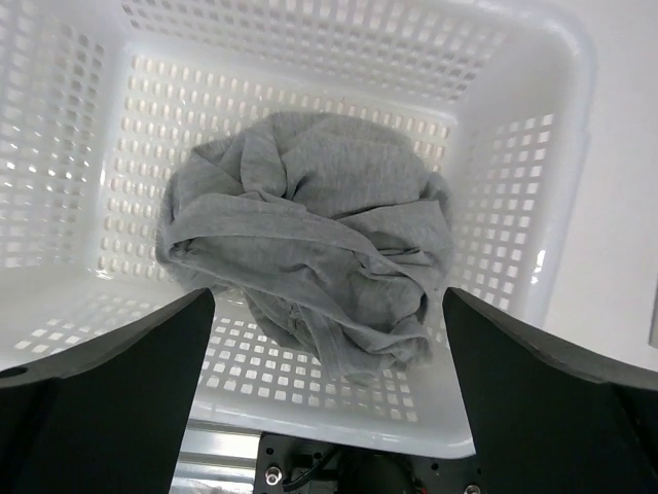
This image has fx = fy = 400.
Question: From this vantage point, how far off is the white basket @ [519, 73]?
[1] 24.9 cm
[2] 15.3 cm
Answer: [1] 24.9 cm

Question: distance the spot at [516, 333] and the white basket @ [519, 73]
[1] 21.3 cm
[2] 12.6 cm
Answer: [1] 21.3 cm

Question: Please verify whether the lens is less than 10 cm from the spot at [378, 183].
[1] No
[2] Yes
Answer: [1] No

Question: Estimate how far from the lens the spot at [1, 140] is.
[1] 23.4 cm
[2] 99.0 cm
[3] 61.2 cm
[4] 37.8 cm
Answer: [1] 23.4 cm

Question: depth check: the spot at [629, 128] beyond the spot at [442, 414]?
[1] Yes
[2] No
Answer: [1] Yes

